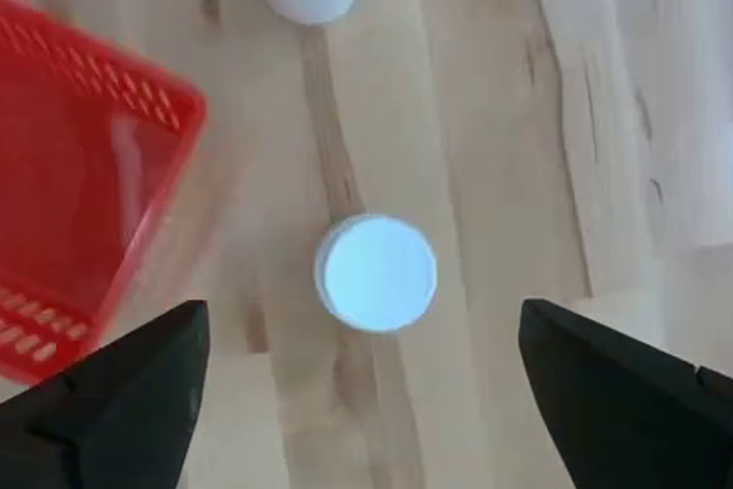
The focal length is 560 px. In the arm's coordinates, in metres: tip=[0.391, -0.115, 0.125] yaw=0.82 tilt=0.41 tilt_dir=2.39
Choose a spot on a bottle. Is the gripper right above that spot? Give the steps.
Bottle: at (377, 273)
Spot straight below the gripper: (360, 304)
Offset right in the picture ≈ 0.005 m
Offset up in the picture ≈ 0.009 m
Picture right, in the arm's axes = (cos(yaw), sin(yaw)) = (cos(0.82), sin(0.82)) = (0.682, 0.731)
Picture up, in the arm's axes = (-sin(yaw), cos(yaw)) = (-0.731, 0.682)
Move = offset right × picture right + offset up × picture up = 0.005 × (0.682, 0.731) + 0.009 × (-0.731, 0.682) = (-0.003, 0.010) m
Target = tip + move = (0.391, -0.115) + (-0.003, 0.010) = (0.388, -0.105) m
Length of the move = √((-0.003)² + 0.010²) = 0.010 m
Lined up (within 0.02 m)? 0.010 < 0.02, so yes
